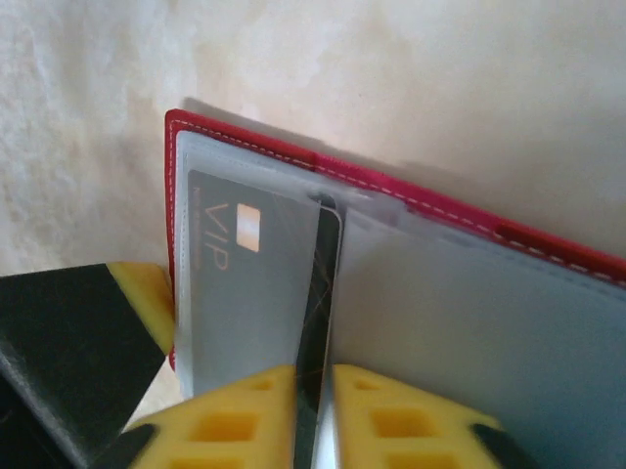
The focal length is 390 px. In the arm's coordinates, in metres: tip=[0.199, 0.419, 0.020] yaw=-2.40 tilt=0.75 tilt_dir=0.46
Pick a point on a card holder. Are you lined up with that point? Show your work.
Card holder: pixel (440, 207)
Where the gripper would land, going straight down: (331, 373)
Offset right in the picture ≈ 0.024 m
Offset up in the picture ≈ 0.046 m
Picture right, in the arm's axes = (cos(yaw), sin(yaw)) = (cos(-2.40), sin(-2.40)) = (-0.737, -0.675)
Picture up, in the arm's axes = (-sin(yaw), cos(yaw)) = (0.675, -0.737)
Move = offset right × picture right + offset up × picture up = 0.024 × (-0.737, -0.675) + 0.046 × (0.675, -0.737) = (0.013, -0.050) m
New position = tip + move = (0.199, 0.419) + (0.013, -0.050) = (0.212, 0.369) m
Distance to move = √(0.013² + (-0.050)²) = 0.052 m
Lined up (within 0.02 m)? 0.052 ≥ 0.02, so no
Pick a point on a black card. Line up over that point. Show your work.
Black card: pixel (321, 283)
Where the gripper would land, going straight down: (331, 373)
Offset right in the picture ≈ -0.004 m
Offset up in the picture ≈ 0.024 m
Picture right, in the arm's axes = (cos(yaw), sin(yaw)) = (cos(-2.40), sin(-2.40)) = (-0.737, -0.675)
Picture up, in the arm's axes = (-sin(yaw), cos(yaw)) = (0.675, -0.737)
Move = offset right × picture right + offset up × picture up = -0.004 × (-0.737, -0.675) + 0.024 × (0.675, -0.737) = (0.019, -0.015) m
New position = tip + move = (0.199, 0.419) + (0.019, -0.015) = (0.218, 0.404) m
Distance to move = √(0.019² + (-0.015)²) = 0.024 m
Lined up before moving (within 0.02 m)? 0.024 ≥ 0.02, so no
